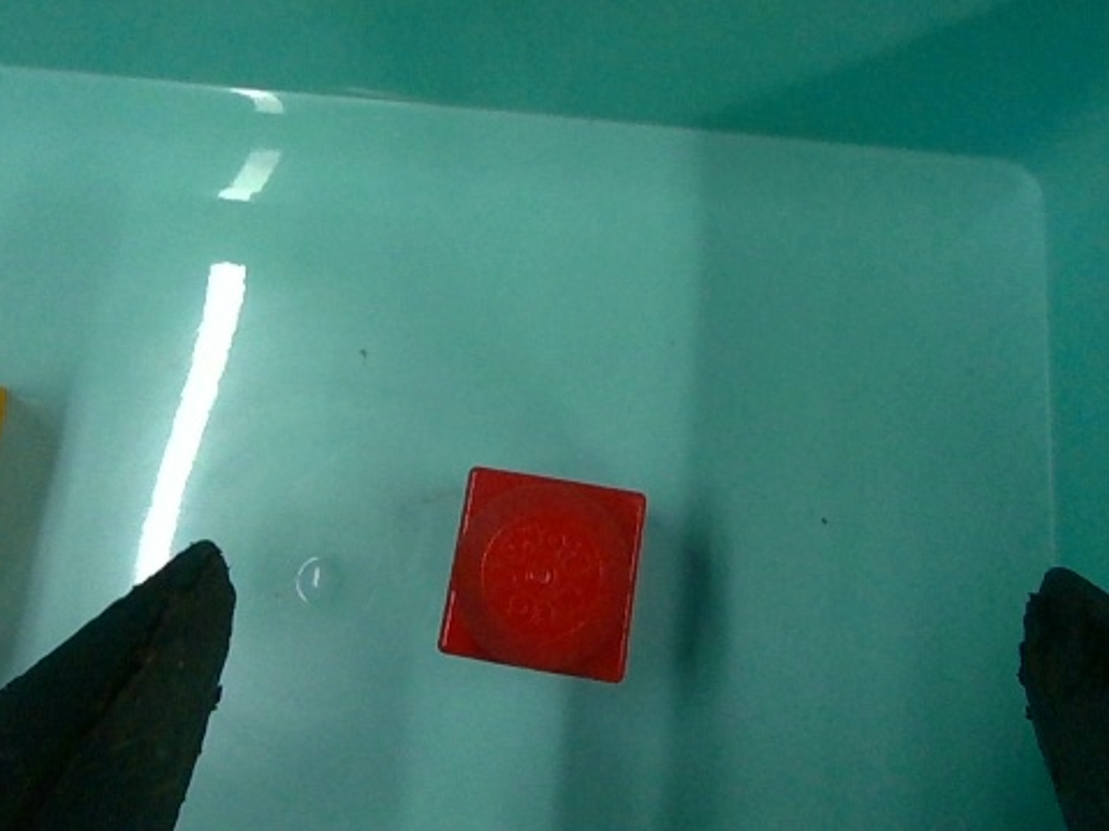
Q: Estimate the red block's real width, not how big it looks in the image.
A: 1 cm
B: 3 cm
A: B: 3 cm
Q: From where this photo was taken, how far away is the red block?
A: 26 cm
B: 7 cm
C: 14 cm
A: C: 14 cm
